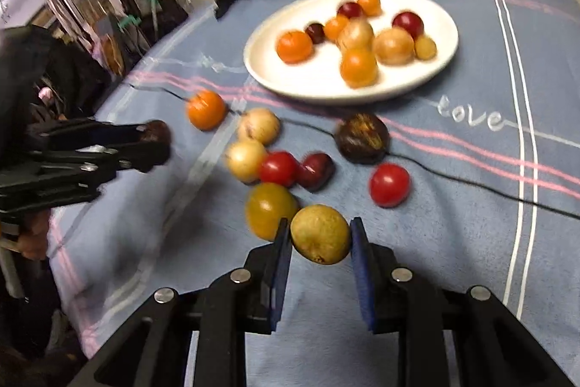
Q1. With the gripper fingers opening to 1.1 cm, is the pale round fruit at (319, 232) narrow enough to fit between them? Return a boolean.
A1. false

Q2. Is the pale round fruit at (319, 232) down or up from the bright red fruit at (279, 168) as it appears in the image?
A2. down

Q3. The pale round fruit at (319, 232) doesn't move, so does the white plate at (315, 80) have to travel farther from the camera or closer to the camera to get to it?
A3. closer

Q4. The bright red fruit at (279, 168) is staying where it is; to get the pale round fruit at (319, 232) there, must it go farther from the camera or closer to it?
A4. farther

Q5. To land on the pale round fruit at (319, 232), should the white plate at (315, 80) move up or down on screen?
A5. down

